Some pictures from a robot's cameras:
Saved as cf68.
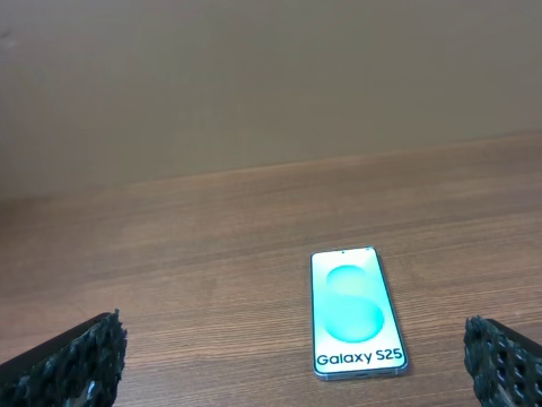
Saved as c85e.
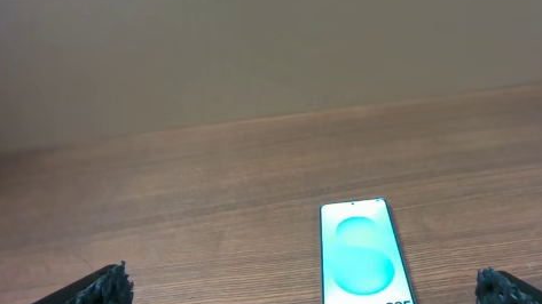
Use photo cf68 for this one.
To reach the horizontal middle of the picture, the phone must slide left.
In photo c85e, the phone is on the right.
